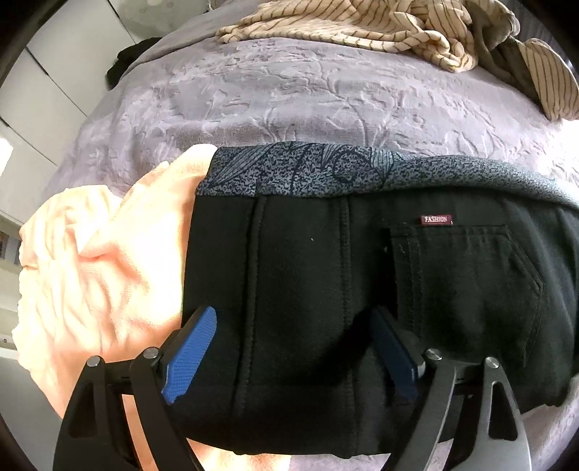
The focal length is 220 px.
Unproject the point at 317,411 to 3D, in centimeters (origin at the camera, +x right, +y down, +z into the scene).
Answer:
(1.3, 8.0, 8.6)

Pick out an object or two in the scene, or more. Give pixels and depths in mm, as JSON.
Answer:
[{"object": "peach cloth", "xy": [108, 268], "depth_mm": 124}, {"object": "black pants", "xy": [296, 275], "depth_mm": 107}, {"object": "grey patterned garment", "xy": [307, 170], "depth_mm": 125}]

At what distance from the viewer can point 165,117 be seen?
21.5cm

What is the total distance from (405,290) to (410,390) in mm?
53

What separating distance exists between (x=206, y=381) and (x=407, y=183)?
0.16m

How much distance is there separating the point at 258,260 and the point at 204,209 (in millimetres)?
49

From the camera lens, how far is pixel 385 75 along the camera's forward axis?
17.7 cm

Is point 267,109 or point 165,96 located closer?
point 267,109

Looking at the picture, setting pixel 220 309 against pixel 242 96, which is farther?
pixel 242 96

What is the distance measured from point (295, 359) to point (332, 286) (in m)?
0.04

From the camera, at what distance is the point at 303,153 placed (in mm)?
129

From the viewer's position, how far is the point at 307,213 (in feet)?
0.39

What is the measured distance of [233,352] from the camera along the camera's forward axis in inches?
3.94

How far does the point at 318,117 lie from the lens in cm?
16.4

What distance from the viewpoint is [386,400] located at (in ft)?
0.28

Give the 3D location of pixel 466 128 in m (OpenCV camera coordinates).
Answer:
(0.172, -0.116, 0.145)

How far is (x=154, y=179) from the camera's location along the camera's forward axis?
0.16m

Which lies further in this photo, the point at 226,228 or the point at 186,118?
the point at 186,118
